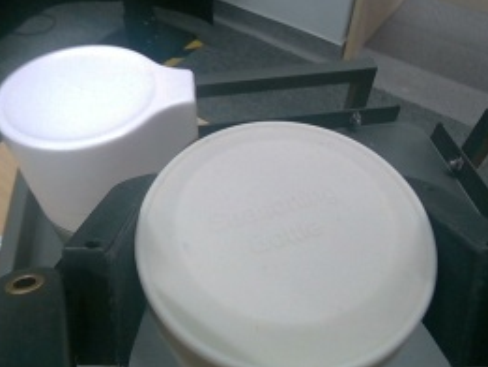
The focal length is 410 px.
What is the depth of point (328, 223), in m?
0.085
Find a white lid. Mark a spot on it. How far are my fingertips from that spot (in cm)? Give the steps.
Where the fingertips would meet: at (268, 200), depth ~ 11.2 cm
White lid: at (285, 248), depth ~ 8.2 cm
Ahead = object depth - fingertip depth = 8.2 - 11.2 = -3.0 cm
Right of the fingertips ~ 0.1 cm
Down from the fingertips ~ 0.8 cm
Distance = sqrt(ahead**2 + right**2 + down**2) = sqrt((-3.0)**2 + 0.1**2 + 0.8**2) = 3.1 cm
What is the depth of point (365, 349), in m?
0.068
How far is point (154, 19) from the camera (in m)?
1.686
